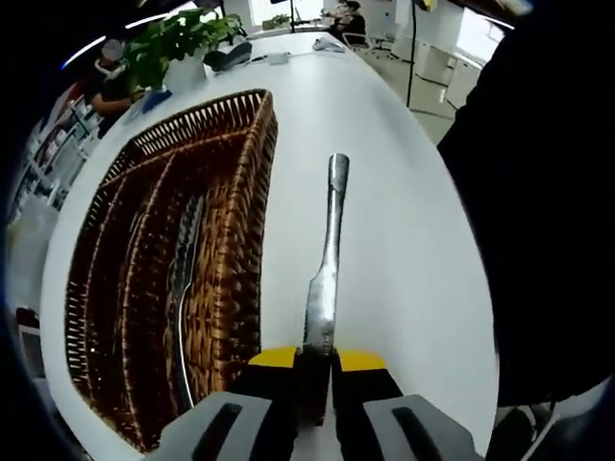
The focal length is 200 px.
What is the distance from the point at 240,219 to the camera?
11.2 centimetres

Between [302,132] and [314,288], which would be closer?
[314,288]

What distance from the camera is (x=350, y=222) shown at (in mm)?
157

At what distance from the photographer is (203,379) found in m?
0.107

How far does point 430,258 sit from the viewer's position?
143mm

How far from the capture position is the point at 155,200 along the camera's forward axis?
0.120m

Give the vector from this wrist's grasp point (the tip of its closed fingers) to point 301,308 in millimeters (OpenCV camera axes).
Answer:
(-10, -11, 8)

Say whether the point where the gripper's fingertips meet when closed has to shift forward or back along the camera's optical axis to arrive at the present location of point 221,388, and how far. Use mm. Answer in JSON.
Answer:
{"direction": "back", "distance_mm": 57}

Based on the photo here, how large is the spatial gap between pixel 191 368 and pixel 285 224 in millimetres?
137

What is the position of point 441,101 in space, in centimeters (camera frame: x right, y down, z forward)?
(148.3, -180.9, 164.5)

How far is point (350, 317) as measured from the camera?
5.08 inches

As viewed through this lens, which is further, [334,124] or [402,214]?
[334,124]

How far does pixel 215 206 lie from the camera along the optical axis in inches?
6.31

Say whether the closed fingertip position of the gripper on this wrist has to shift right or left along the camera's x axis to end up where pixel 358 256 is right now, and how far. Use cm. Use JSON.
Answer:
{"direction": "right", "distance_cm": 3.1}

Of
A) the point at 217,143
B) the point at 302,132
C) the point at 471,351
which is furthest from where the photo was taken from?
the point at 302,132

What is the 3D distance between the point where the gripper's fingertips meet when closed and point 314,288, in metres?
0.026

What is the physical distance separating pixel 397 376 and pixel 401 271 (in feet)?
0.249

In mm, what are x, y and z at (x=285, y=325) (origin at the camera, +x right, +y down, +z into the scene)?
(-23, 51, 128)

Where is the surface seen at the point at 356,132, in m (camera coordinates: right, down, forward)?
(0.043, -0.136, 0.205)

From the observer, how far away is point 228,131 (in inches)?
8.17

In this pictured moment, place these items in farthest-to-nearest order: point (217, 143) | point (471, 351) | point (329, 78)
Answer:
point (329, 78) > point (217, 143) > point (471, 351)

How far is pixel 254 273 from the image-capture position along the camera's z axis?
129 mm

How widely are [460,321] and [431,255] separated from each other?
0.058 metres

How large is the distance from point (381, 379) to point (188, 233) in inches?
6.71

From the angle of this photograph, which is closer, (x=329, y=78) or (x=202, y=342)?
(x=202, y=342)

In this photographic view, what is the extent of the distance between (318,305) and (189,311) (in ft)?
0.322

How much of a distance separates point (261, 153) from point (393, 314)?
166 millimetres
